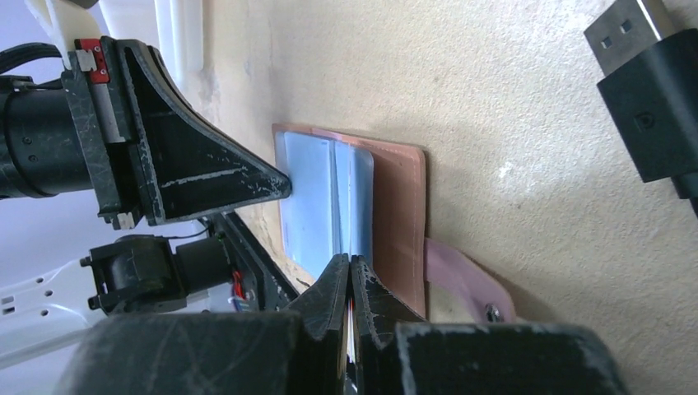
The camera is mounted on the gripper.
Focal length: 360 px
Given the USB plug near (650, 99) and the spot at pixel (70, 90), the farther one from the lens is the spot at pixel (70, 90).
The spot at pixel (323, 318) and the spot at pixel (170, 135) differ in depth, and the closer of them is the spot at pixel (323, 318).
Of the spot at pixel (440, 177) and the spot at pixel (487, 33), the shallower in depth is the spot at pixel (487, 33).
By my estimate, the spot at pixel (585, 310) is 10.8 cm from the camera.
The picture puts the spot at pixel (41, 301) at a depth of 33.5 cm.
